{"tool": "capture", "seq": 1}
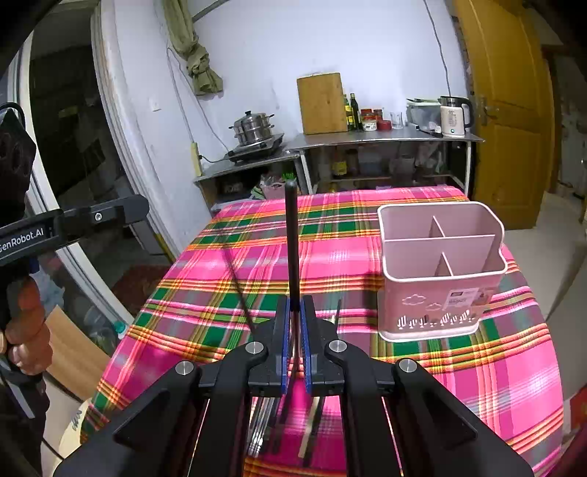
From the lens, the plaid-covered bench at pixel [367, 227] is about 45.8 centimeters away.
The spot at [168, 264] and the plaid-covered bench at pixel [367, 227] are 195.3 centimeters apart.
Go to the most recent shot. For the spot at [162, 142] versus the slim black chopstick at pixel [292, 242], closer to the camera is the slim black chopstick at pixel [292, 242].
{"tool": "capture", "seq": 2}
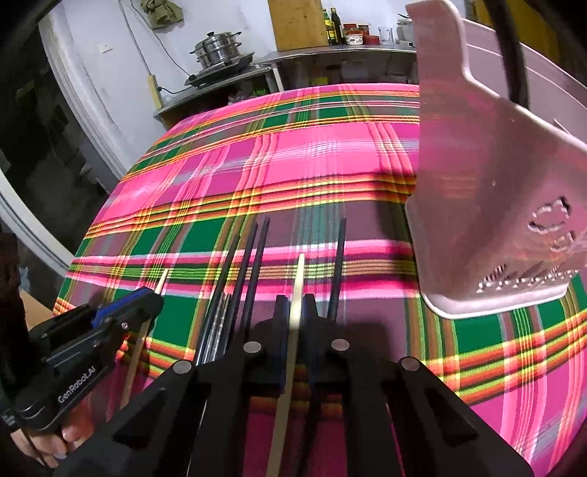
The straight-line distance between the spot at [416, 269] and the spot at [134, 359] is 21.5 centimeters.
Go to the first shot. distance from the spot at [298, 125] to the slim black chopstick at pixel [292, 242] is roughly 167.3 centimeters
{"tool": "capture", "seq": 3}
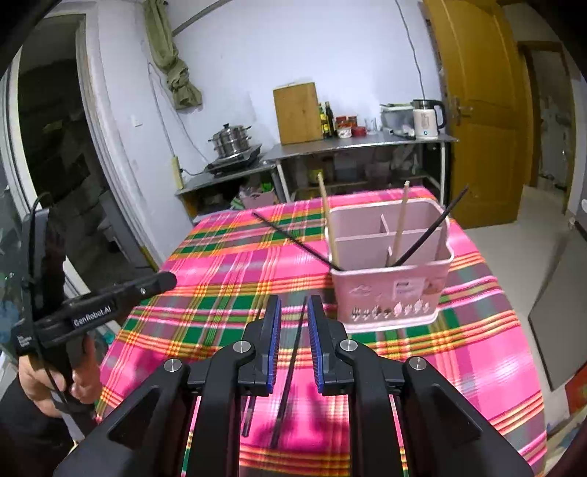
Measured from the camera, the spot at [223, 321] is 36.3 centimeters away.
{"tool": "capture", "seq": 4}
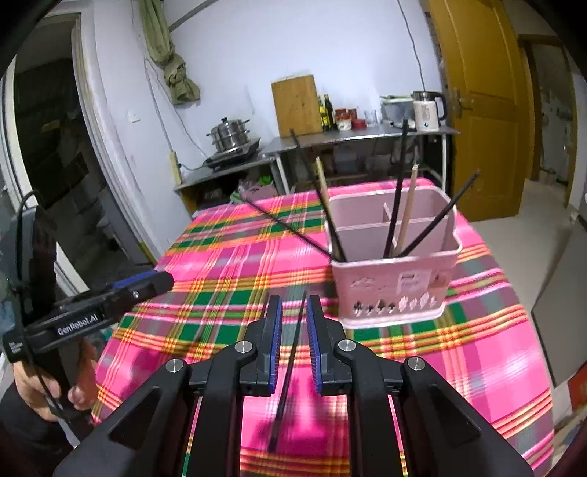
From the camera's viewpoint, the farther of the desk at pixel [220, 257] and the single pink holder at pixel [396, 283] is the desk.
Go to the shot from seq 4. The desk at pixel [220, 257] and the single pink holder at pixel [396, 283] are 38.6 centimeters apart.
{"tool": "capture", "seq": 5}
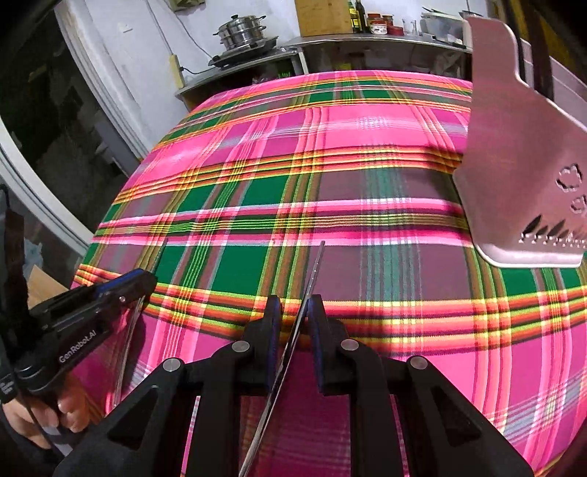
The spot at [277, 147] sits 22.6 centimeters from the camera.
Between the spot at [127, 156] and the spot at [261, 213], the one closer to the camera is the spot at [261, 213].
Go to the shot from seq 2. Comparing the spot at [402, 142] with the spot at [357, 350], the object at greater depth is the spot at [402, 142].
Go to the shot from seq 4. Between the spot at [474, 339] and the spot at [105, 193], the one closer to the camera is the spot at [474, 339].
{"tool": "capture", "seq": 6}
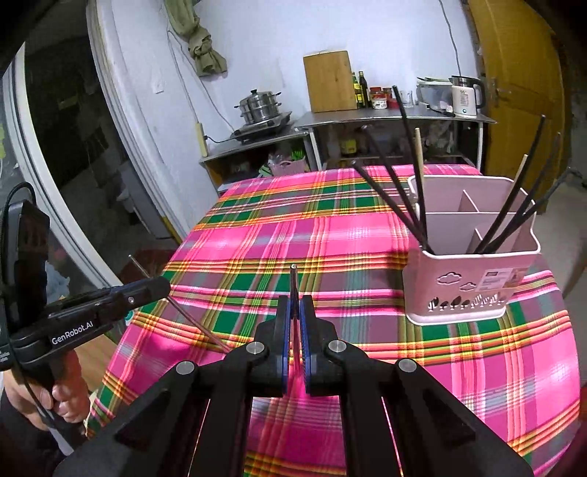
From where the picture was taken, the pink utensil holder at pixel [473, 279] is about 16.5 centimeters away.
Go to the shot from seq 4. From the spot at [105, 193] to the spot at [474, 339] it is 230.4 centimeters.
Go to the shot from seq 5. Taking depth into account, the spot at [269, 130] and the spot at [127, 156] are 188.4 centimeters apart.
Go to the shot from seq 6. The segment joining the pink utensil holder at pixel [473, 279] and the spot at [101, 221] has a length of 378.8 centimeters.
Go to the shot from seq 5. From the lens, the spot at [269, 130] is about 25.6 centimeters away.
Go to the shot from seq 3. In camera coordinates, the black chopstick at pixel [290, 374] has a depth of 26.1 centimeters.
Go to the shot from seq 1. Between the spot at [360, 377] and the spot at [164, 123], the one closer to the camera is the spot at [360, 377].
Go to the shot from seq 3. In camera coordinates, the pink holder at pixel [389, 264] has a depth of 23.8 centimeters.
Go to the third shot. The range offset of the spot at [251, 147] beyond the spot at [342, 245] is 116.6 centimeters.
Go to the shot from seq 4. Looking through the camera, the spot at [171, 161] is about 131.6 centimeters away.
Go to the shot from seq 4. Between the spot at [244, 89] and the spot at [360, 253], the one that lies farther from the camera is the spot at [244, 89].
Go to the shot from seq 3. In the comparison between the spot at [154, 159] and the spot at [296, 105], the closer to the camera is the spot at [154, 159].
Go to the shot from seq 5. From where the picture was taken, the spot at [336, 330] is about 9.2 centimeters away.
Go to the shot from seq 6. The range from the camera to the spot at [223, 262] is 41.0 centimeters.
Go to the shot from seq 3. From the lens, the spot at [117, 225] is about 162.2 centimeters away.
